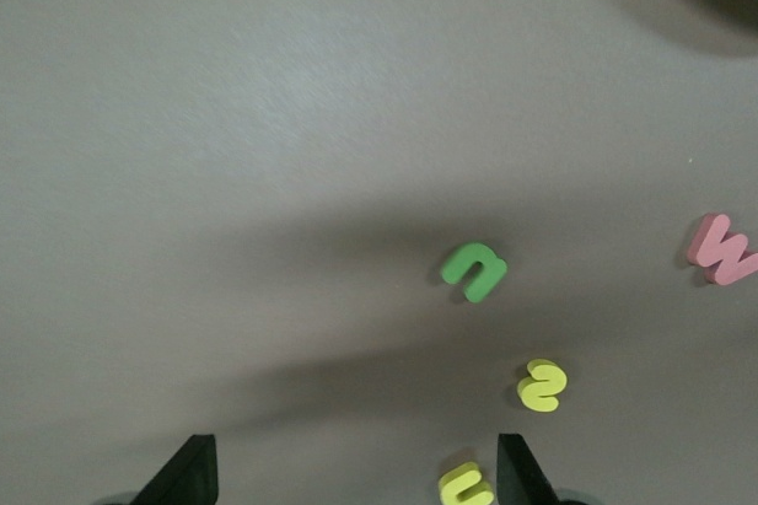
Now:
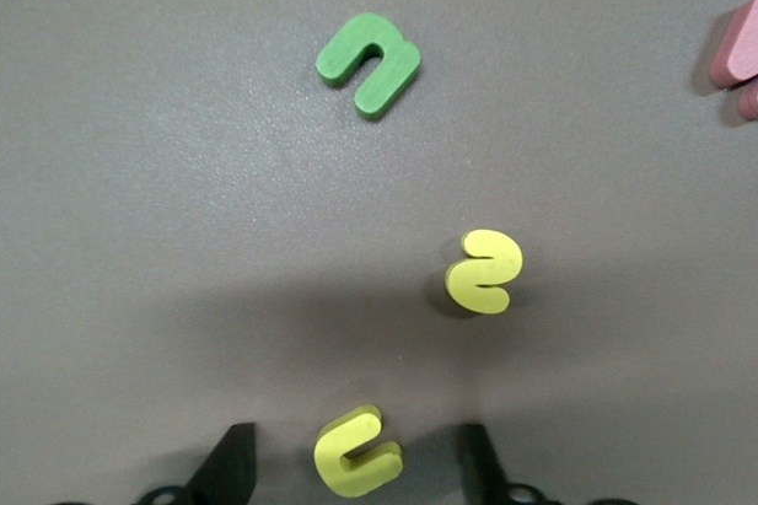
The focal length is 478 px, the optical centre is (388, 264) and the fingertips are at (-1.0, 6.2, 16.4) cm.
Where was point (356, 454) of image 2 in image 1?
[465, 492]
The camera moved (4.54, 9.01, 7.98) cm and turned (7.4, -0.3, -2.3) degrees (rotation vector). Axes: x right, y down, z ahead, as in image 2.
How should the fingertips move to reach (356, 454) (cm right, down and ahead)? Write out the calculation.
Match in image 1: (465, 492)
Lens distortion: small
Without the rotation = (465, 492) rotated by (-7.4, 0.3, 2.3) degrees = (462, 577)
Disparity in y = 577 - 454 = 123 px
Pixels from centre = 577 - 264 = 313 px
Depth = (focal length * move down - pixels from centre * move ahead) / disparity = (478 * 9.01 - 313 * 7.98) / 123 = (4306.78 - 2497.74) / 123 = 1809.04 / 123 = 14.7 cm
Right of the camera = (x - centre x) * depth / focal length = (356 - 388) * 14.7 / 478 = -1.0 cm
Down from the camera = (y - centre y) * depth / focal length = (454 - 264) * 14.7 / 478 = 5.8 cm
From the fingertips = (right, down, depth) - fingertips = (-1.0, 5.8, 14.7) - (-1.0, 6.2, 16.4) = (0.0, -0.4, -1.7) cm
Between the fingers? yes
